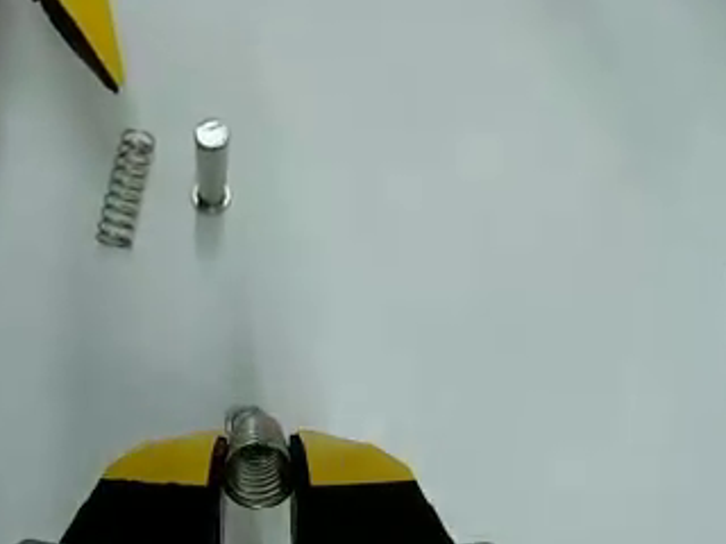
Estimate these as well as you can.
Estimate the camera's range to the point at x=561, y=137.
~10.9 in
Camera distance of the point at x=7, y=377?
~6.0 in
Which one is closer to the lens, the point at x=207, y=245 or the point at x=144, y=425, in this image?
the point at x=144, y=425
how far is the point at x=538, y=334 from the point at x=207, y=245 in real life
~6.5 in
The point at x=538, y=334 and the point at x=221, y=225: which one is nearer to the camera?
the point at x=221, y=225
